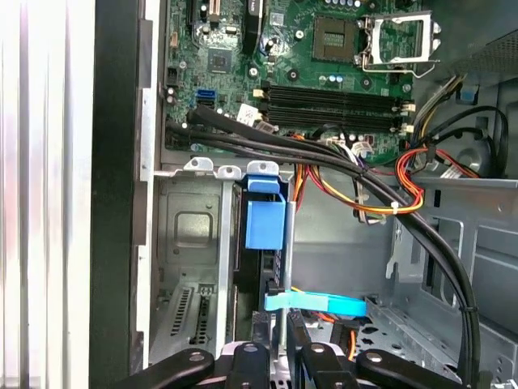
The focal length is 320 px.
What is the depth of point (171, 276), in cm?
32.3
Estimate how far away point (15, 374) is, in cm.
31.7
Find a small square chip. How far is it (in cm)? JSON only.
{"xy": [220, 58], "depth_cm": 30.1}
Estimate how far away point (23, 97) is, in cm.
29.6
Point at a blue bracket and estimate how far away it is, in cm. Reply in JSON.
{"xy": [335, 304], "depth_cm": 17.4}
